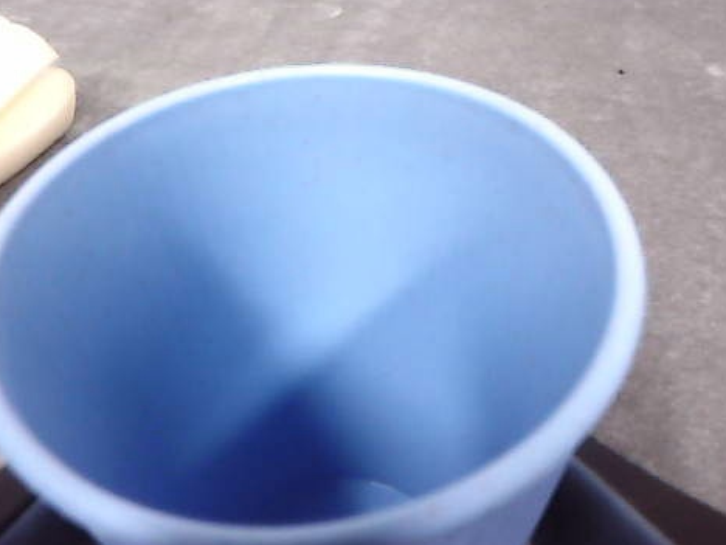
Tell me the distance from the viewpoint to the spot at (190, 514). 9cm
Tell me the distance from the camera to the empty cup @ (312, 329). 13cm
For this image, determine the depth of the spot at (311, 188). 12cm
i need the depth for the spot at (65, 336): 9cm
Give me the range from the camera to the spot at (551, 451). 6cm
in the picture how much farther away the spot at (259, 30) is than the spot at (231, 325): 23cm
